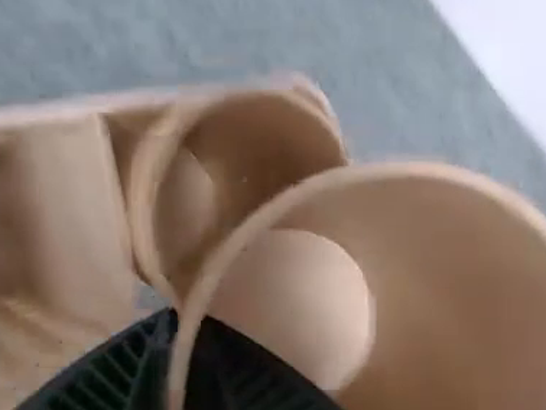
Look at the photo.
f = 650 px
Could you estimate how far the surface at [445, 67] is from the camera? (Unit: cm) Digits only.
51.0
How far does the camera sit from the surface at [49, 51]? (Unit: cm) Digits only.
32.3
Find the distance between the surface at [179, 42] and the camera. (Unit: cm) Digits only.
36.8
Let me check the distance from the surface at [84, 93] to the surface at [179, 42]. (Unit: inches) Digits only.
2.6
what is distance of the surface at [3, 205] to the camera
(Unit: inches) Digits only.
11.8
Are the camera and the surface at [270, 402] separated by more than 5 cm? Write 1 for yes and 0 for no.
1
